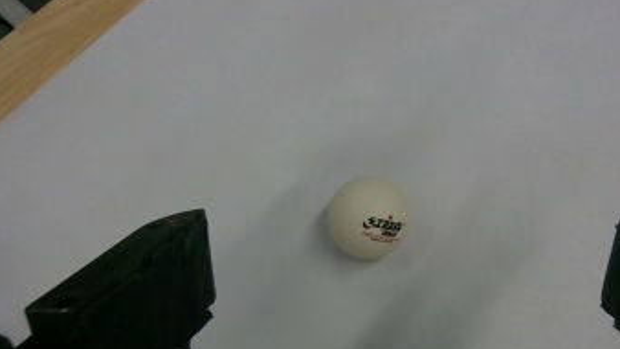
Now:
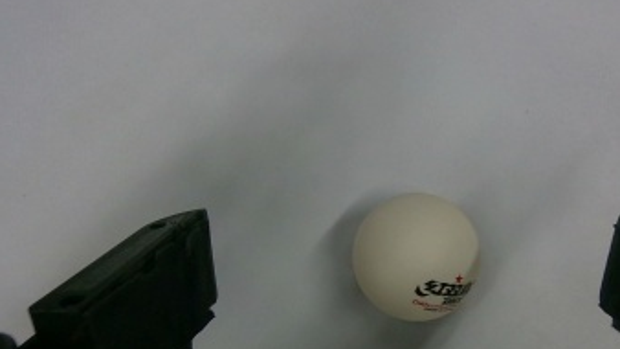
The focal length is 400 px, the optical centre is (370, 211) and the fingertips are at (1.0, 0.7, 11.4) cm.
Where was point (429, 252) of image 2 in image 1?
[372, 204]
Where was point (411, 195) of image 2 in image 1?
[364, 179]
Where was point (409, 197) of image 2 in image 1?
[365, 177]
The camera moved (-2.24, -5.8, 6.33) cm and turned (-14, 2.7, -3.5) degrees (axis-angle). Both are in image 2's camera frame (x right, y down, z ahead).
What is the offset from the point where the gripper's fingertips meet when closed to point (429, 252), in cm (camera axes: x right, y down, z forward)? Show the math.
In image 1: (372, 204)
Lens distortion: small
Corrected for the turn = (372, 204) rotated by (14, -2.7, 3.5) degrees = (356, 103)
Shift in y = 103 - 252 = -149 px
Pixels from centre = 103 - 211 = -108 px
Depth = (focal length × move down - pixels from centre × move ahead) / shift = (400 × (-5.8) - (-108) × 6.33) / (-149) = (-2320 - (-683.64)) / (-149) = -1636.36 / (-149) = 11.0 cm
Right of the camera = (x - centre x) × depth / focal length = (429 - 370) × 11.0 / 400 = 1.6 cm
Down from the camera = (y - centre y) × depth / focal length = (252 - 211) × 11.0 / 400 = 1.1 cm
Offset = (right, down, depth) - fingertips = (1.6, 1.1, 11.0) - (1.0, 0.7, 11.4) = (0.6, 0.4, -0.4) cm
Would closing now pinch that exact spot? yes
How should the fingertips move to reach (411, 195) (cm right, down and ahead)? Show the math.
In image 1: (364, 179)
Lens distortion: small
Corrected for the turn = (364, 179) rotated by (14, -2.7, 3.5) degrees = (349, 76)
Shift in y = 76 - 195 = -119 px
Pixels from centre = 76 - 211 = -135 px
Depth = (focal length × move down - pixels from centre × move ahead) / shift = (400 × (-5.8) - (-135) × 6.33) / (-119) = (-2320 - (-854.55)) / (-119) = -1465.45 / (-119) = 12.3 cm
Right of the camera = (x - centre x) × depth / focal length = (411 - 370) × 12.3 / 400 = 1.3 cm
Down from the camera = (y - centre y) × depth / focal length = (195 - 211) × 12.3 / 400 = -0.5 cm
Offset = (right, down, depth) - fingertips = (1.3, -0.5, 12.3) - (1.0, 0.7, 11.4) = (0.3, -1.2, 0.9) cm
Would closing now pinch that exact spot? maybe
